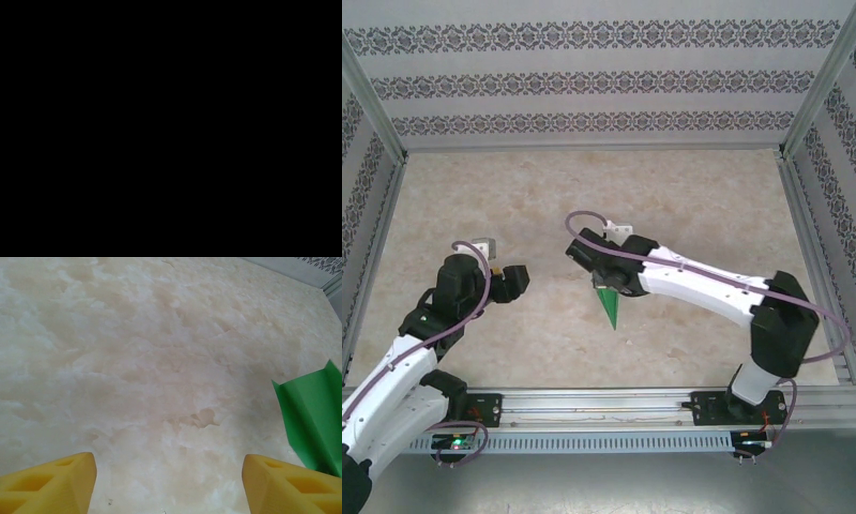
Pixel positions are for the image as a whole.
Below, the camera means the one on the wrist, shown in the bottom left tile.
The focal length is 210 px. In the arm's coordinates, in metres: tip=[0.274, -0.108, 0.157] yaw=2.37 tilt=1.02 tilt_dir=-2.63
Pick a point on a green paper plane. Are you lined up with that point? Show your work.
Green paper plane: pixel (315, 418)
Going straight down, the gripper lands at: (107, 484)
Error right in the picture ≈ 0.183 m
Error up in the picture ≈ 0.063 m
Picture right, in the arm's axes = (cos(yaw), sin(yaw)) = (cos(2.37), sin(2.37)) = (-0.717, 0.697)
Picture up, in the arm's axes = (-sin(yaw), cos(yaw)) = (-0.697, -0.717)
Move = error right * picture right + error up * picture up = 0.183 * (-0.717, 0.697) + 0.063 * (-0.697, -0.717) = (-0.175, 0.082) m
Goal = tip + move = (0.274, -0.108) + (-0.175, 0.082) = (0.099, -0.026) m
Length of the move = sqrt((-0.175)^2 + 0.082^2) = 0.193 m
Lined up (within 0.02 m)? 0.193 >= 0.02, so no
